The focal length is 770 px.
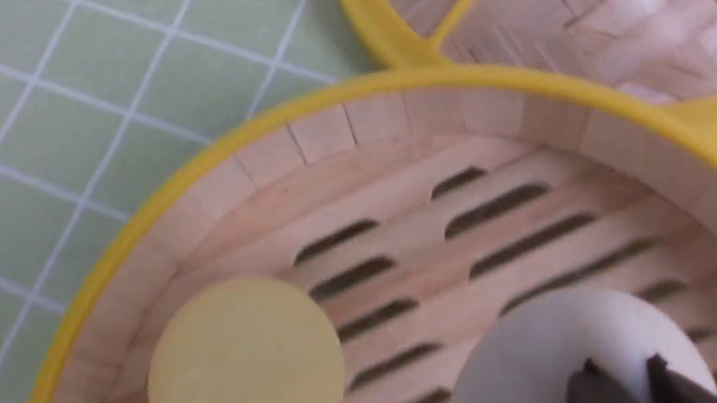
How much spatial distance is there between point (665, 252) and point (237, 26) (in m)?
0.195

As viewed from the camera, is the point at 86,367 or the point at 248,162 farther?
the point at 248,162

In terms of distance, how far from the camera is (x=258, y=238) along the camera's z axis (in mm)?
242

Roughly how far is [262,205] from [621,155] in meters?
0.109

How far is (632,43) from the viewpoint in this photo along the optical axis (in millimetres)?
270

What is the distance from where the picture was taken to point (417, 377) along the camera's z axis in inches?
8.91

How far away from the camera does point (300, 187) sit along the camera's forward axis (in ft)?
0.806

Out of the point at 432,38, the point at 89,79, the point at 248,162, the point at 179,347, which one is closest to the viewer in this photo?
the point at 179,347

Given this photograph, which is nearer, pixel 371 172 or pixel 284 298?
pixel 284 298

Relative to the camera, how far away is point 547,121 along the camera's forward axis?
0.761 feet

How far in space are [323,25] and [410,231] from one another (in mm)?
117

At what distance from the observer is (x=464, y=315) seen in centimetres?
23.1

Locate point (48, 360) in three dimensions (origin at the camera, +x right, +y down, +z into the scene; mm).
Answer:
(-88, 45, 215)

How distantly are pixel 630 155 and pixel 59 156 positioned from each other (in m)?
0.224

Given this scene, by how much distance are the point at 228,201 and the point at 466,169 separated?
7.6 centimetres

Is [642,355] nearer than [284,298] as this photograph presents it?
Yes

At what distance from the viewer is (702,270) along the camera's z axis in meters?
0.221

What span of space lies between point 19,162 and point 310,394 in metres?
0.189

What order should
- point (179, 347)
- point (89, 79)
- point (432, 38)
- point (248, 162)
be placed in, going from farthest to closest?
point (89, 79), point (432, 38), point (248, 162), point (179, 347)

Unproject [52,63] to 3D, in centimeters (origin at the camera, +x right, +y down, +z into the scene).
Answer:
(-13.6, -6.1, 34.0)

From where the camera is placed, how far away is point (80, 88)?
0.332 meters

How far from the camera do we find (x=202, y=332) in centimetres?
21.7

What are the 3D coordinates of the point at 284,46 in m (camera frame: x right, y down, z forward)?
(-0.031, -0.064, 0.321)
